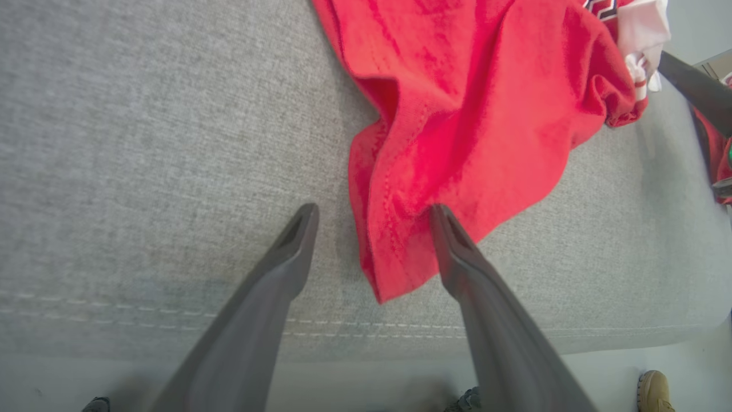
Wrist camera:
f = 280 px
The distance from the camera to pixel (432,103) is 102 mm.
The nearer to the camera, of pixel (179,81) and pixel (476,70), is pixel (179,81).
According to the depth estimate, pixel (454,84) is 114 mm from the camera.
